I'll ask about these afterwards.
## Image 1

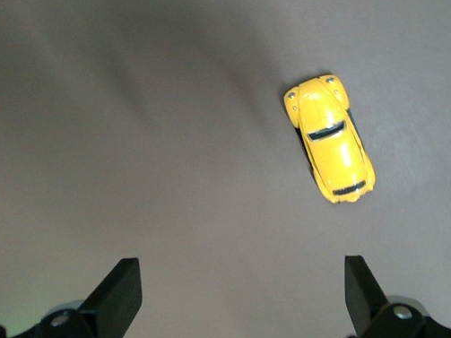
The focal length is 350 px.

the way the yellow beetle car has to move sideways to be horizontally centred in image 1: left.
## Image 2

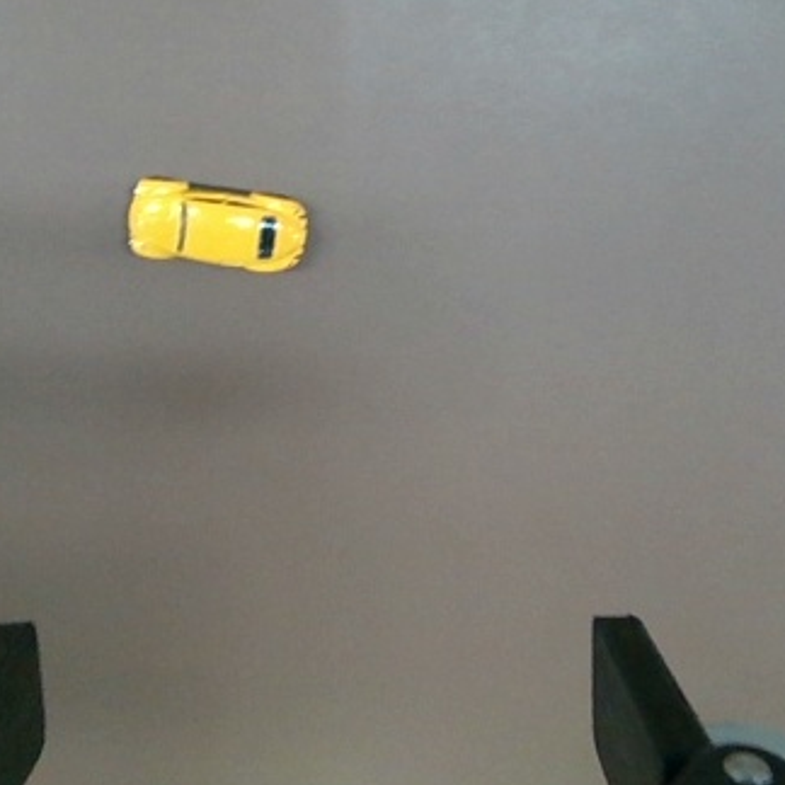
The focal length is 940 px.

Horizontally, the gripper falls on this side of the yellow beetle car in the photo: right
